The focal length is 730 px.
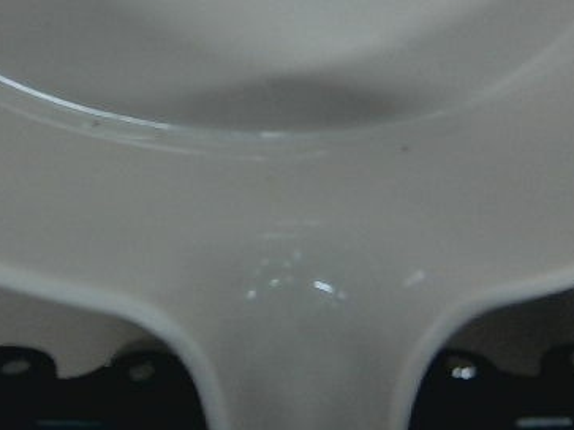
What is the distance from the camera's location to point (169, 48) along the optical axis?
0.480 ft

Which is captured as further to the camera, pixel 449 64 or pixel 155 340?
pixel 449 64

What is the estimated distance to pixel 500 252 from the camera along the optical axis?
137 mm

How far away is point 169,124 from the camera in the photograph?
0.495 ft

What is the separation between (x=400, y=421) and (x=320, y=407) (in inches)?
0.48

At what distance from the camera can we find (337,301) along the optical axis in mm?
127

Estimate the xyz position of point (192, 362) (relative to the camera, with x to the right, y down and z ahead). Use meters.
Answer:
(-0.014, 0.022, 0.112)

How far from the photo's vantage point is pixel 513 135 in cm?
15.3

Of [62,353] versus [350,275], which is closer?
[350,275]

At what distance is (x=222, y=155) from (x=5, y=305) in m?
0.060

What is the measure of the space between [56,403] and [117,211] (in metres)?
0.046

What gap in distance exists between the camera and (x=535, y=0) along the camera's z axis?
6.05 inches

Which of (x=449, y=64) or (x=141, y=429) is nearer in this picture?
(x=141, y=429)

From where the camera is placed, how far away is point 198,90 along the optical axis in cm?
15.0

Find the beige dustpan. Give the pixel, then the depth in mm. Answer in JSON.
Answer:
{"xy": [236, 10], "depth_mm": 146}

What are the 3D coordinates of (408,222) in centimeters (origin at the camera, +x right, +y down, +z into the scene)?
(2.3, 0.1, 14.0)

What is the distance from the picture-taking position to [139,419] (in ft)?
0.317
